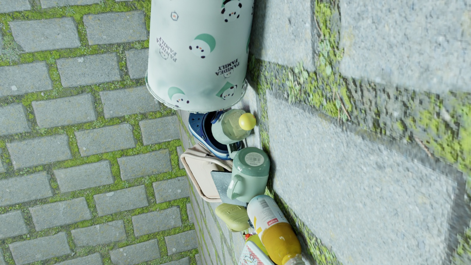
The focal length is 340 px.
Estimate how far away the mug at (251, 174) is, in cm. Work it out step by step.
Endpoints: (254, 147), (243, 202)
True size ~ 12.5 cm
Size in the image = sqrt((254 - 243)**2 + (202 - 147)**2) = 56 px
Depth = focal length * true size / size in the image = 340 * 12.5 / 56 = 75.9 cm
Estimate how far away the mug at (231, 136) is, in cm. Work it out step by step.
Endpoints: (255, 117), (228, 157)
True size ~ 12.1 cm
Size in the image = sqrt((255 - 228)**2 + (157 - 117)**2) = 48 px
Depth = focal length * true size / size in the image = 340 * 12.1 / 48 = 85.7 cm
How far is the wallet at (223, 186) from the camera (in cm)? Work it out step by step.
Endpoints: (210, 172), (246, 206)
True size ~ 13.9 cm
Size in the image = sqrt((246 - 210)**2 + (206 - 172)**2) = 50 px
Depth = focal length * true size / size in the image = 340 * 13.9 / 50 = 94.5 cm
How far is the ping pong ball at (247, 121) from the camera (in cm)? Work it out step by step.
Endpoints: (247, 112), (247, 130)
True size ~ 4.2 cm
Size in the image = 130 - 112 = 18 px
Depth = focal length * true size / size in the image = 340 * 4.2 / 18 = 79.3 cm
